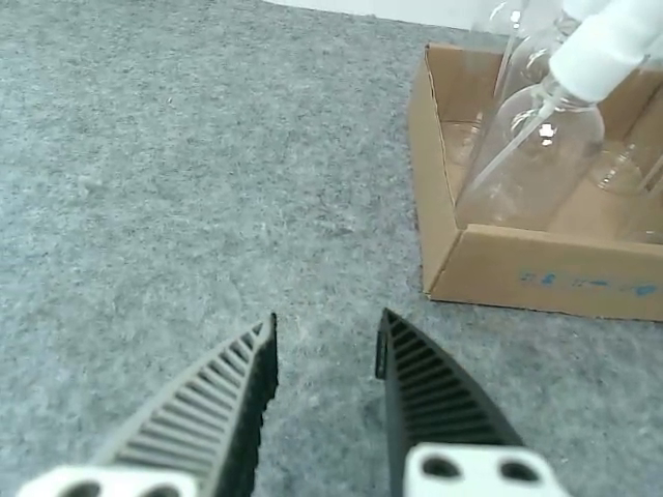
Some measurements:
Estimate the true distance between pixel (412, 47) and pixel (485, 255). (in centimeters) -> ~25.3 cm
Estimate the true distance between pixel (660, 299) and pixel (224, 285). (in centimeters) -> ~21.3 cm
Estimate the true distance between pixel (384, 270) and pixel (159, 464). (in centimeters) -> ~17.8 cm
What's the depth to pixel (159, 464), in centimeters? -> ~7.8 cm
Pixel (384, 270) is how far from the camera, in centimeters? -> ~24.4 cm
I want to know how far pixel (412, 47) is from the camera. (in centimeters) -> ~39.4 cm
